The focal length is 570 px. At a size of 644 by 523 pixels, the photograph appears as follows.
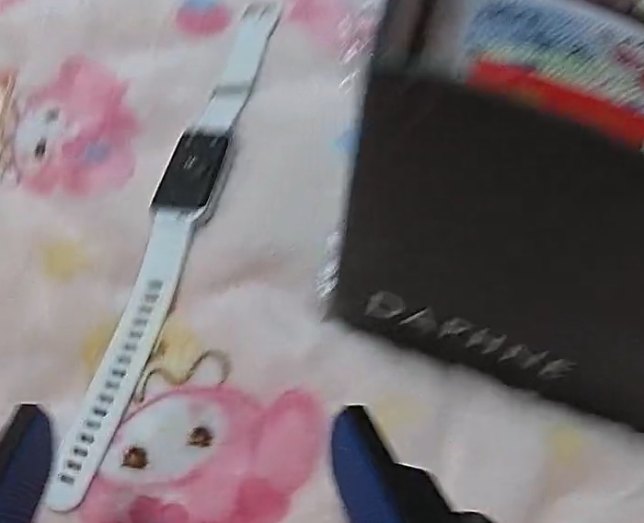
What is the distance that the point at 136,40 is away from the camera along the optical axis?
10.16 inches

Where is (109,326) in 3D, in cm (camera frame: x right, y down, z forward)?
(-7.1, 2.2, 18.1)

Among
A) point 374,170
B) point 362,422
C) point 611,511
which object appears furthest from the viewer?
point 611,511

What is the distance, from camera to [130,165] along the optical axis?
218 millimetres

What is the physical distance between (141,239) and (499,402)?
0.140 m

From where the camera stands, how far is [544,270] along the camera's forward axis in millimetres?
140

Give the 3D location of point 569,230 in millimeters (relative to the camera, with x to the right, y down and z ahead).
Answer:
(59, -7, 126)

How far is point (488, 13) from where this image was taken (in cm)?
24.3

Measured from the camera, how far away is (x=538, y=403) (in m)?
0.185

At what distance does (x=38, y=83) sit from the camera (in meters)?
0.242

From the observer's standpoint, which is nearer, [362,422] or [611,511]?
[362,422]

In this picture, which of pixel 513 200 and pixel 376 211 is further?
pixel 376 211

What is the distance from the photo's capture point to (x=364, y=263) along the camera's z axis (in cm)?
16.9

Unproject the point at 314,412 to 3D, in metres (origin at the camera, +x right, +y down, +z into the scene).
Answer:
(-0.001, 0.047, 0.175)

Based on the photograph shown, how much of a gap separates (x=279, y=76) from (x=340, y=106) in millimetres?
32

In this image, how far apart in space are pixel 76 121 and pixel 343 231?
14.3 cm

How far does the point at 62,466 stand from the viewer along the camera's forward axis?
0.157m

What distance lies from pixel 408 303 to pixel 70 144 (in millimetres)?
155

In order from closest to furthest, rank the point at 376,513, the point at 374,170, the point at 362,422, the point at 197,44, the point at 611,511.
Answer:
the point at 376,513
the point at 362,422
the point at 374,170
the point at 611,511
the point at 197,44

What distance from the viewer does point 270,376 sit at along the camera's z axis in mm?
180

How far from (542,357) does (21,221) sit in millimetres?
197

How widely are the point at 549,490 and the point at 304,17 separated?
237 mm

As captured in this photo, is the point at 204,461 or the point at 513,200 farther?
the point at 204,461
